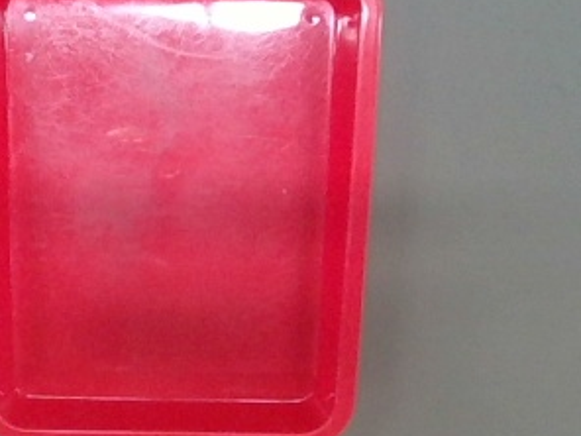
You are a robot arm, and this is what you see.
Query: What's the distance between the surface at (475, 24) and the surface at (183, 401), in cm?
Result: Around 32.8 centimeters
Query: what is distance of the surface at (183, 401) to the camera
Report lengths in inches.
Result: Around 21.5 inches
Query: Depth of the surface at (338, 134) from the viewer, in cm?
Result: Around 51.7 centimeters
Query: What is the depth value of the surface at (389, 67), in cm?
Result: Around 52.2 centimeters
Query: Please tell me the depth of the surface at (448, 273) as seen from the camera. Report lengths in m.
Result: Around 0.557 meters
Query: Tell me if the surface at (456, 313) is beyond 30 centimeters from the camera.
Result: Yes
